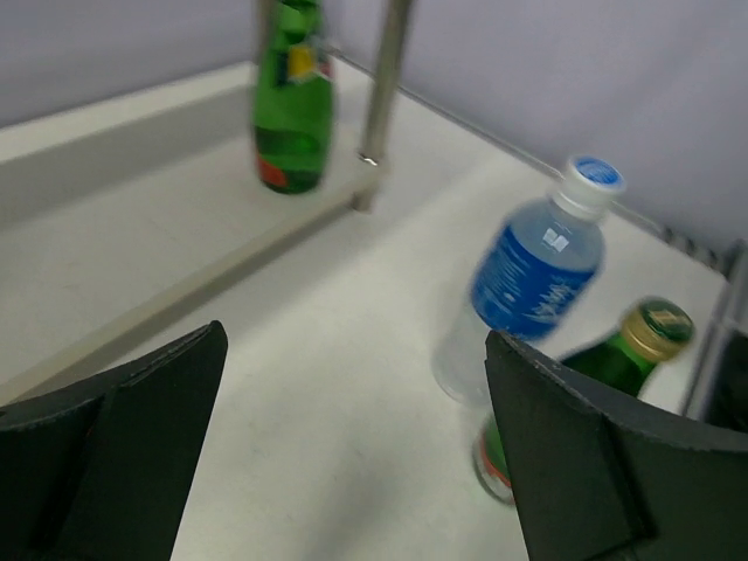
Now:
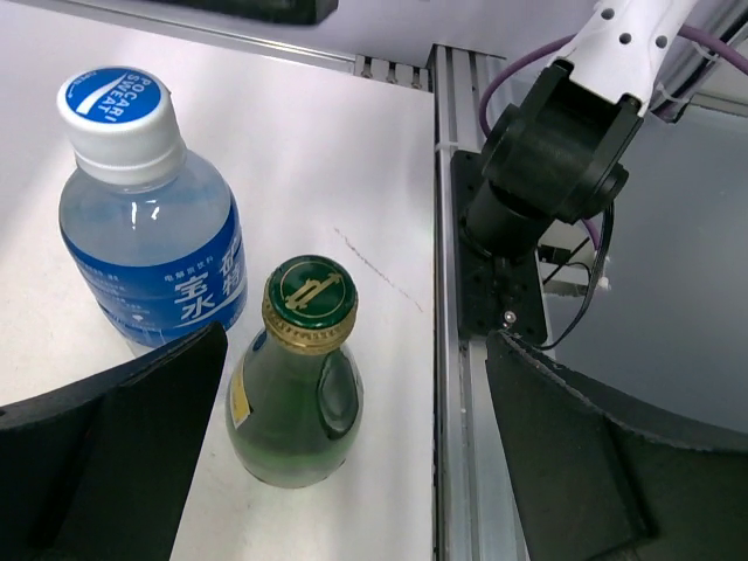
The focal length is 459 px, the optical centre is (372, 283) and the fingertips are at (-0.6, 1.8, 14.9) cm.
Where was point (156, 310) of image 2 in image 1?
[524, 295]
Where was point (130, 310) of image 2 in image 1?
[509, 289]
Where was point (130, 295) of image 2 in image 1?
[522, 277]
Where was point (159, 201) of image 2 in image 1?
[574, 233]
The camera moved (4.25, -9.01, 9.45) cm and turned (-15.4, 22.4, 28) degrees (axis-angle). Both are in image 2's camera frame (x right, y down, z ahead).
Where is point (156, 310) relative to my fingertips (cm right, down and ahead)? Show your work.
Same point in image 1: (524, 295)
Lens distortion: small
Corrected for the turn = (524, 295) rotated by (15.4, -22.4, -28) degrees = (305, 145)
Disparity in y = 145 - 310 = -165 px
Pixels from centre = 145 - 283 = -138 px
Depth = (focal length · move down - pixels from centre · move ahead) / disparity = (459 · (-9.01) - (-138) · 9.45) / (-165) = (-4135.59 - (-1304.1)) / (-165) = -2831.49 / (-165) = 17.2 cm
Right of the camera = (x - centre x) · depth / focal length = (156 - 372) · 17.2 / 459 = -8.1 cm
Down from the camera = (y - centre y) · depth / focal length = (310 - 283) · 17.2 / 459 = 1.0 cm
Offset = (right, down, depth) - fingertips = (-8.1, 1.0, 17.2) - (-0.6, 1.8, 14.9) = (-7.5, -0.8, 2.3) cm
Between the fingers? no
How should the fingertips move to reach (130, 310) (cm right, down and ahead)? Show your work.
Same point in image 1: (509, 289)
Lens distortion: small
Corrected for the turn = (509, 289) rotated by (15.4, -22.4, -28) degrees = (289, 145)
Disparity in y = 145 - 310 = -165 px
Pixels from centre = 145 - 283 = -138 px
Depth = (focal length · move down - pixels from centre · move ahead) / disparity = (459 · (-9.01) - (-138) · 9.45) / (-165) = (-4135.59 - (-1304.1)) / (-165) = -2831.49 / (-165) = 17.2 cm
Right of the camera = (x - centre x) · depth / focal length = (130 - 372) · 17.2 / 459 = -9.1 cm
Down from the camera = (y - centre y) · depth / focal length = (310 - 283) · 17.2 / 459 = 1.0 cm
Offset = (right, down, depth) - fingertips = (-9.1, 1.0, 17.2) - (-0.6, 1.8, 14.9) = (-8.5, -0.8, 2.3) cm
Between the fingers? no
